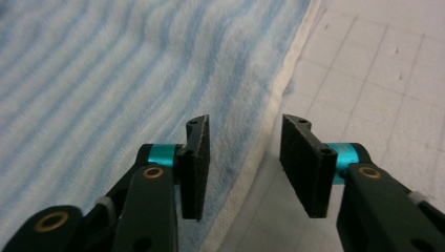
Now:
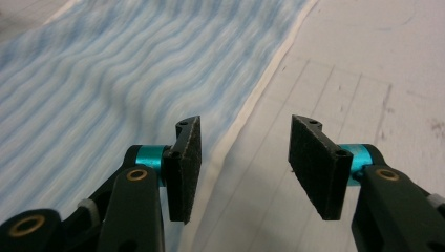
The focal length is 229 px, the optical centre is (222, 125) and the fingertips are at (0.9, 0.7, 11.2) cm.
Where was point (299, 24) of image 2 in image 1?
out of view
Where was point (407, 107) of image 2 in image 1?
out of view
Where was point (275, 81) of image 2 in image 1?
[316, 41]
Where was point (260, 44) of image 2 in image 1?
out of view
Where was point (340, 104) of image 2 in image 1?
[399, 71]
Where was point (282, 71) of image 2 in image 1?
[324, 30]
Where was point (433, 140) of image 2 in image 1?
out of view
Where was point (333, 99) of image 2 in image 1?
[389, 64]
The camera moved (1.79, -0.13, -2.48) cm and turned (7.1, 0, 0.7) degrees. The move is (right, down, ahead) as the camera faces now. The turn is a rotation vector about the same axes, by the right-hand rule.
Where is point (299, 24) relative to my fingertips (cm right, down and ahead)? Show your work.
Same point in image 1: out of view, so can't triangulate
Depth ≈ 20.5 cm
Right of the camera = (x − centre x) × depth / focal length = (299 − 222) × 20.5 / 229 = 6.9 cm
Down from the camera = (y − centre y) × depth / focal length = (24 − 125) × 20.5 / 229 = -9.0 cm
From the fingertips = (right, down, depth) − fingertips = (6.9, -9.0, 20.5) − (0.9, 0.7, 11.2) = (6.0, -9.7, 9.3) cm
Would the fingertips close on that exact spot? no
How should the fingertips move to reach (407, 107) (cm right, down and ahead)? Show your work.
Same point in image 1: out of view, so can't triangulate
Depth ≈ 14.6 cm
Right of the camera ≈ 12.0 cm
Down from the camera ≈ -1.2 cm
From the fingertips = (right, down, depth) − fingertips = (12.0, -1.2, 14.6) − (0.9, 0.7, 11.2) = (11.1, -1.9, 3.4) cm
Would the fingertips close on that exact spot? no
